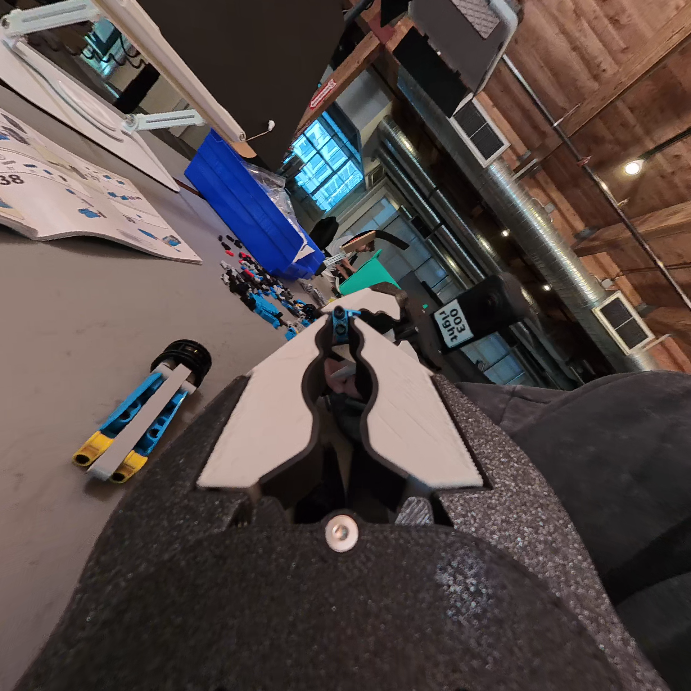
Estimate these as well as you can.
From this vantage point, how far off is the blue bin at <250, 209>?
Options: 56.7 cm | 81.9 cm
-> 56.7 cm
Out of pixel <528, 71> and the black wheel at <192, 356>, which is closer in?
Options: pixel <528, 71> | the black wheel at <192, 356>
-> the black wheel at <192, 356>
Guess how far the open instruction booklet at <75, 209> is from the lens.
Options: 9.8 cm | 21.2 cm
-> 21.2 cm
How far apart are the grey table at <112, 317> and pixel <600, 410> in real space, point to point?
Options: 42.6 cm | 60.8 cm
-> 42.6 cm
How far is the blue bin at <250, 209> away from the small blue beam assembly at <341, 332>?
Options: 53.1 cm | 22.0 cm | 34.2 cm | 82.4 cm
-> 53.1 cm
what is distance of the small blue beam assembly at <341, 332> to the camera
Options: 24.8 cm | 14.1 cm
-> 14.1 cm
Need depth of pixel <432, 406> from the camera.
Options: 8.3 cm | 3.9 cm
-> 8.3 cm
